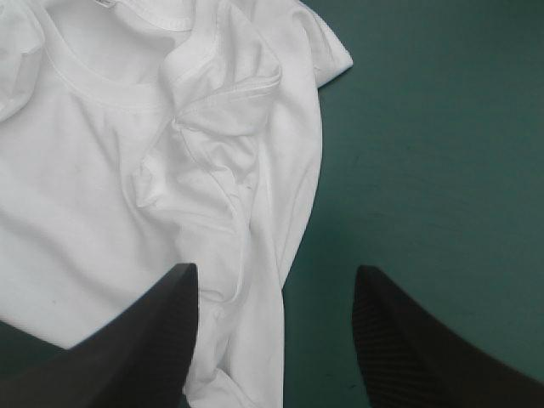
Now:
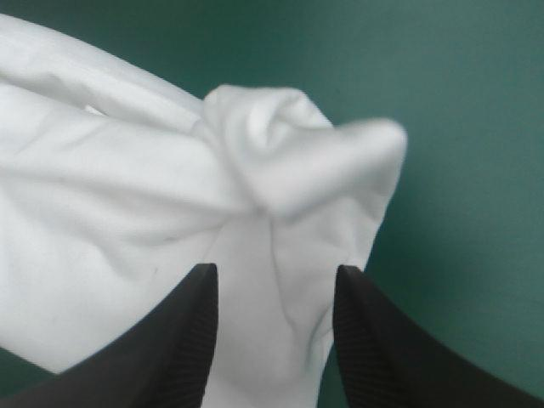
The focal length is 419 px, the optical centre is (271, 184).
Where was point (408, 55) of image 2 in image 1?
out of view
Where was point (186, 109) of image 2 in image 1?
out of view
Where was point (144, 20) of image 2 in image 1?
out of view
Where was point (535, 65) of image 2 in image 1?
out of view
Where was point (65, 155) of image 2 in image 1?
out of view
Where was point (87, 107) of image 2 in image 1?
out of view
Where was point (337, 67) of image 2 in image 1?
out of view
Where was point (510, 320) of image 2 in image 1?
[439, 104]
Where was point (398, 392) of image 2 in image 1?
on the gripper
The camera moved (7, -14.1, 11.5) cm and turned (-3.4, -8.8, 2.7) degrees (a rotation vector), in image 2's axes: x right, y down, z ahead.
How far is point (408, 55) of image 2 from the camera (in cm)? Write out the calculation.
Match in image 1: out of view, so can't triangulate
Depth ≈ 17.9 cm
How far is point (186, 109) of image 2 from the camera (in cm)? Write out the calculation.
Match in image 1: out of view, so can't triangulate
Depth ≈ 19.1 cm
